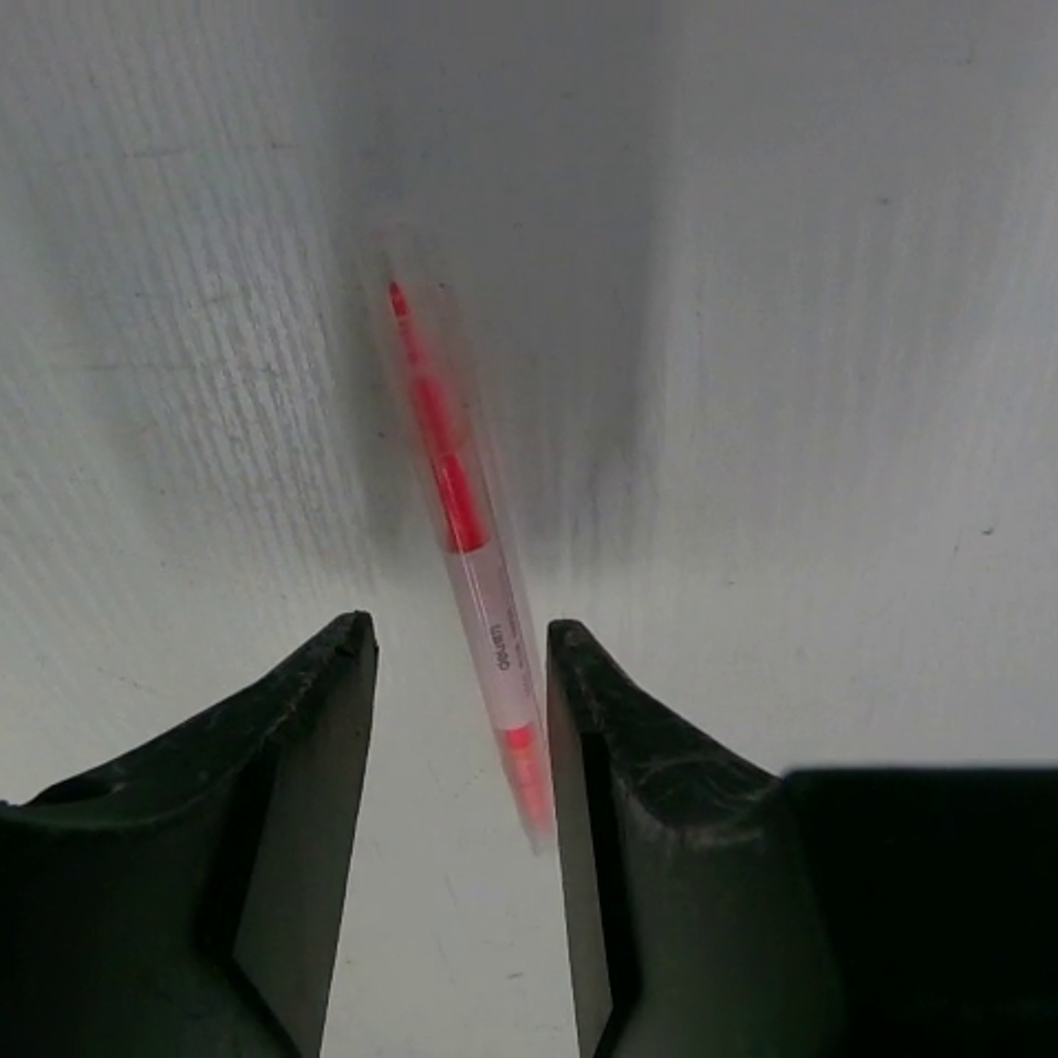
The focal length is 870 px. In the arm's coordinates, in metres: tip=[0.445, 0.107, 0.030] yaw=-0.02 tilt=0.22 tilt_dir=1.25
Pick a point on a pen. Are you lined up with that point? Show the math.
Pen: pixel (477, 567)
Going straight down, the gripper lands at: (455, 600)
Gap right in the image ≈ 0.004 m
Gap up in the image ≈ 0.008 m
Image right, in the arm's axes = (cos(yaw), sin(yaw)) = (cos(-0.02), sin(-0.02)) = (1.000, -0.020)
Image up, in the arm's axes = (-sin(yaw), cos(yaw)) = (0.020, 1.000)
Move = gap right × image right + gap up × image up = 0.004 × (1.000, -0.020) + 0.008 × (0.020, 1.000) = (0.004, 0.008) m
Goal = tip + move = (0.445, 0.107) + (0.004, 0.008) = (0.449, 0.115) m
Length of the move = √(0.004² + 0.008²) = 0.009 m
Lined up (within 0.02 m)? 0.009 < 0.02, so yes
